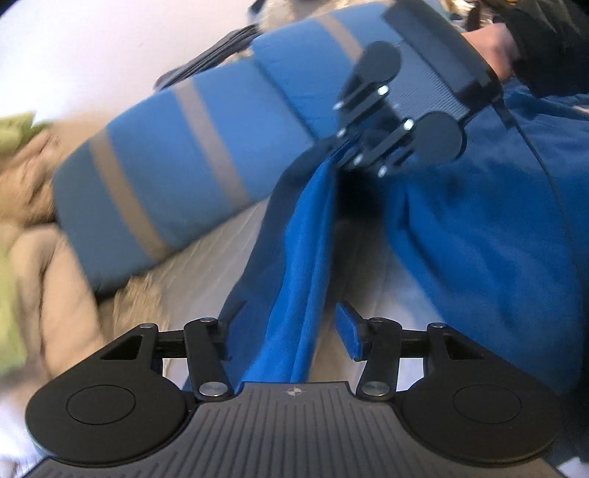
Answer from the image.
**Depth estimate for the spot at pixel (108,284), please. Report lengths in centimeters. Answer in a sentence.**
Looking through the camera, the spot at pixel (108,284) is about 44.3 cm away.

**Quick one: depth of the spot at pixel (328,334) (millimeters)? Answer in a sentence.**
From where the picture was taken, the spot at pixel (328,334) is about 251 mm away.

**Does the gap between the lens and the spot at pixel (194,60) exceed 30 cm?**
Yes.

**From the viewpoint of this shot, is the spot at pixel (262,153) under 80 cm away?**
Yes.

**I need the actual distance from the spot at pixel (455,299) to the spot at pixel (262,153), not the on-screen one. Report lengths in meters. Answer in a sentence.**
Between the spot at pixel (455,299) and the spot at pixel (262,153), the distance is 0.428 m.

